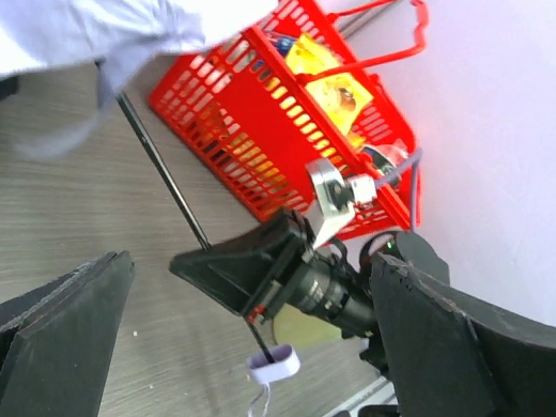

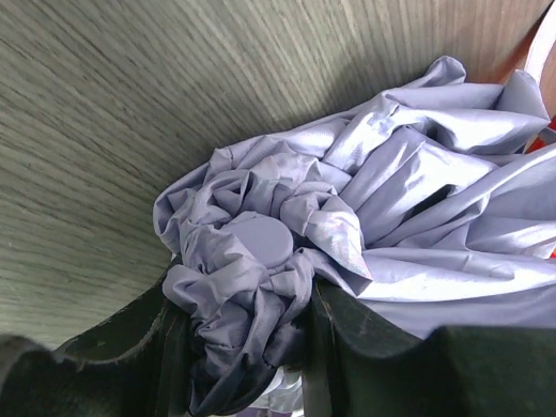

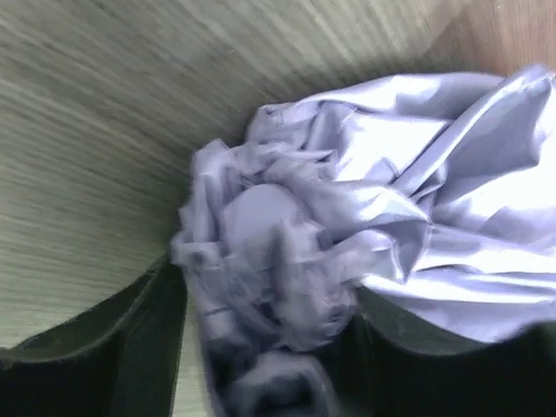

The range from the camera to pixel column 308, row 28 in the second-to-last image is 12 cm.
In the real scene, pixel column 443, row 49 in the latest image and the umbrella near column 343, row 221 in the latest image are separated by 9 cm, point to point.
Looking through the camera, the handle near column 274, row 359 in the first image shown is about 43 cm away.
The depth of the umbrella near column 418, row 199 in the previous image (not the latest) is 16 cm.
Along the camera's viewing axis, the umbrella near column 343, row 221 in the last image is 12 cm out.
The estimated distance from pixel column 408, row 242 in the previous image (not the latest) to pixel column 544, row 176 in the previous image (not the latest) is 6 cm.
